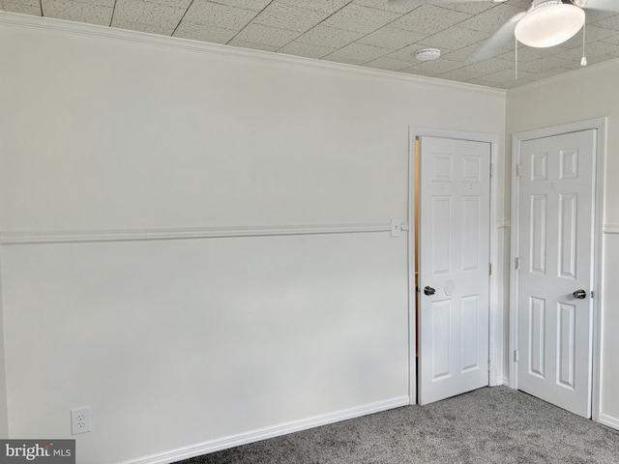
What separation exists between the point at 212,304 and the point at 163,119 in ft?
3.53

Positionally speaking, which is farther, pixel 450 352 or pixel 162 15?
pixel 450 352

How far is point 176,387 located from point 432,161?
89.8 inches

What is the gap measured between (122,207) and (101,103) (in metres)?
0.54

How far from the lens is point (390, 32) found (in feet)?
7.53

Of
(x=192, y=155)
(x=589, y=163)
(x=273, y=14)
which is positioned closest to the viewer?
(x=273, y=14)

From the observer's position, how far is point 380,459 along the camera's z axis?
2.56 m

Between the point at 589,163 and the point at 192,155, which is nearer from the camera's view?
the point at 192,155

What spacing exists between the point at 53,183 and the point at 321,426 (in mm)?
2169

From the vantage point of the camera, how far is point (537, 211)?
10.8 feet

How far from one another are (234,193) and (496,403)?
8.10ft

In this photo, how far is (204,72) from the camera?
8.20 feet

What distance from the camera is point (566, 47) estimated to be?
252cm

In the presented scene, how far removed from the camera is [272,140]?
106 inches

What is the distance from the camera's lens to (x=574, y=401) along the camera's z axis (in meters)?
3.09

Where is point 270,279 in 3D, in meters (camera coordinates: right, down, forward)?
(-0.24, 0.30, 2.72)

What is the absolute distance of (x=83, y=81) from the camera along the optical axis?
2.23 meters

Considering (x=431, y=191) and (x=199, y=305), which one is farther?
(x=431, y=191)

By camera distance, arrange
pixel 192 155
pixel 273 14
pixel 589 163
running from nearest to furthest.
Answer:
pixel 273 14
pixel 192 155
pixel 589 163

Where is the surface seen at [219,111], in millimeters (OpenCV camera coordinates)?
(-522, -695, 2545)

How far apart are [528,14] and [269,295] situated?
6.37 ft

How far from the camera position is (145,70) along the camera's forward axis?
2.36 m

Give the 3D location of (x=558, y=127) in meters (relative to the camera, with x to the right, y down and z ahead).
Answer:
(1.77, -0.75, 3.14)
